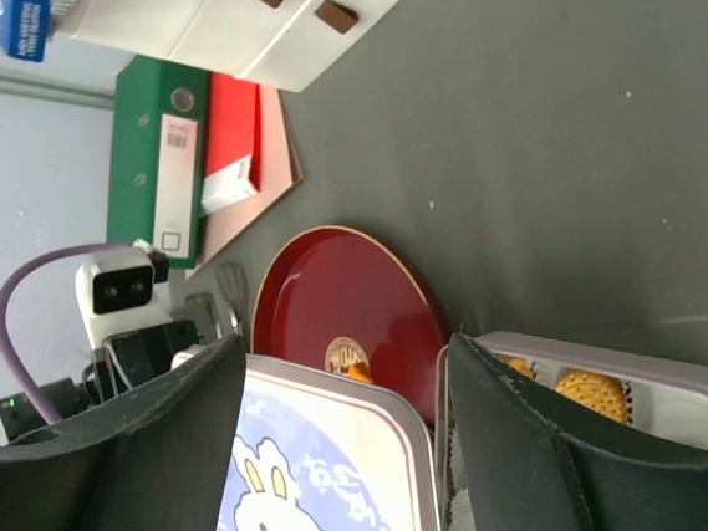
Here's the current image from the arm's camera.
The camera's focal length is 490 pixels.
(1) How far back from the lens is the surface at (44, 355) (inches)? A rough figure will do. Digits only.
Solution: 31
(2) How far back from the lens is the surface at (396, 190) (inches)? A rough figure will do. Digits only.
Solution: 18
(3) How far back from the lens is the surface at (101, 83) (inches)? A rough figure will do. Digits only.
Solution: 34
